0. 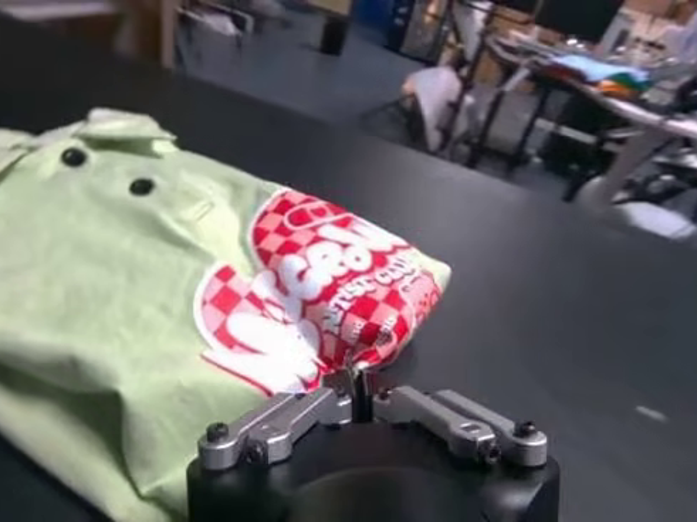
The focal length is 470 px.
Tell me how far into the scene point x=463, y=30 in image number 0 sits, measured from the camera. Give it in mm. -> 3295
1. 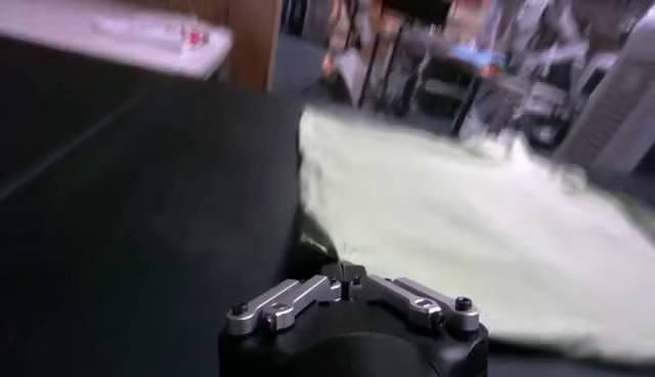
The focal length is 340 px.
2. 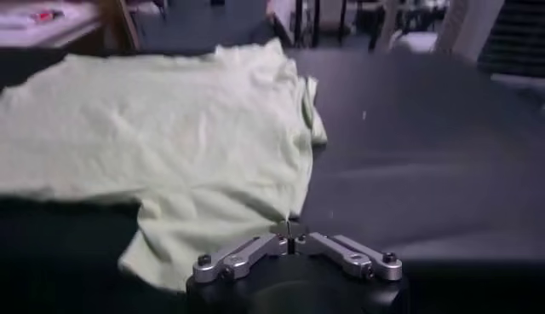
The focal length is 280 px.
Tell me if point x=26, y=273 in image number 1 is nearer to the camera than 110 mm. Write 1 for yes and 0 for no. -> 0
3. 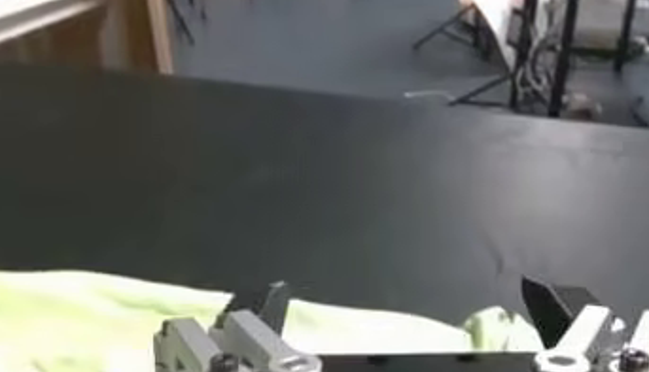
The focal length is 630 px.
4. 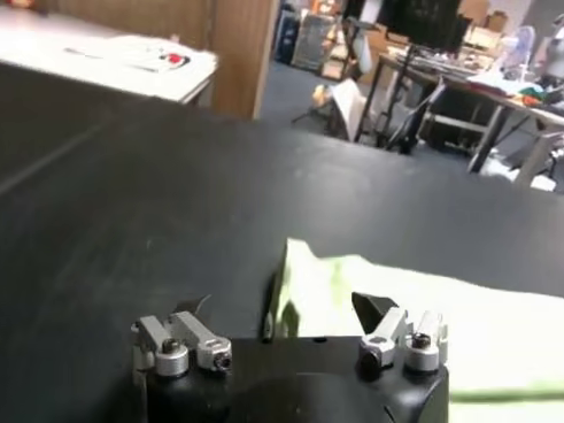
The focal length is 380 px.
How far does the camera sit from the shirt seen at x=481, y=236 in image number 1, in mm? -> 388
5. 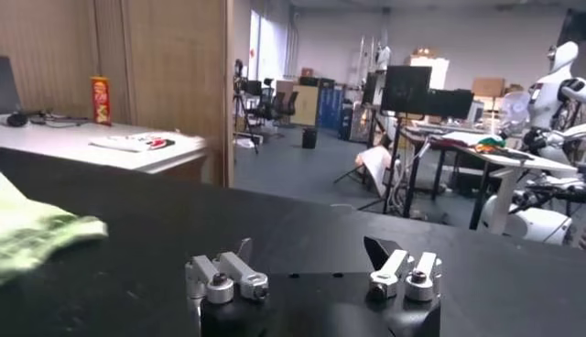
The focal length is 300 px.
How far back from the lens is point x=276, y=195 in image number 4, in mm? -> 399
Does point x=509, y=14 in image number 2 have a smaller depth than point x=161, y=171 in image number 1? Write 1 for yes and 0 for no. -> 0
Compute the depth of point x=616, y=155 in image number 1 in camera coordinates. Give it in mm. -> 1231
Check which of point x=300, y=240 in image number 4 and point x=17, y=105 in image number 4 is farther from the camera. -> point x=17, y=105 in image number 4
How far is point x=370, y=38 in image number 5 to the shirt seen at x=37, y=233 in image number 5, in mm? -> 7029
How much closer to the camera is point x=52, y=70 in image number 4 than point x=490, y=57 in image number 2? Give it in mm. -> 386
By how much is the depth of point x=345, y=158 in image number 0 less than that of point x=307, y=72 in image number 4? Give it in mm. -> 5362
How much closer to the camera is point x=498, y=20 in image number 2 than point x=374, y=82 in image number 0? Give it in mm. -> 3356
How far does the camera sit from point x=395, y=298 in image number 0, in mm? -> 231
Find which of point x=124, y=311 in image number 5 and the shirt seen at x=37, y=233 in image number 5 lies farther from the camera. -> shirt seen at x=37, y=233 in image number 5
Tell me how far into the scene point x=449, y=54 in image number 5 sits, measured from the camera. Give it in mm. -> 6255
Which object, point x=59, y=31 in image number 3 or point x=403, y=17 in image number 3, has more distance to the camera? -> point x=403, y=17 in image number 3
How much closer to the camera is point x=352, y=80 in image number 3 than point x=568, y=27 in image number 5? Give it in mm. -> 2794
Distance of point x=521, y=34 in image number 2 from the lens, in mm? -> 933
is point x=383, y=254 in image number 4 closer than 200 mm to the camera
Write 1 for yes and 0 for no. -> 0
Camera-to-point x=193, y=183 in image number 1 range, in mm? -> 350
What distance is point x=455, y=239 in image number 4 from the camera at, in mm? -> 411
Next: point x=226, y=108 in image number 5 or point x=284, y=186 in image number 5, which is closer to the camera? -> point x=226, y=108 in image number 5
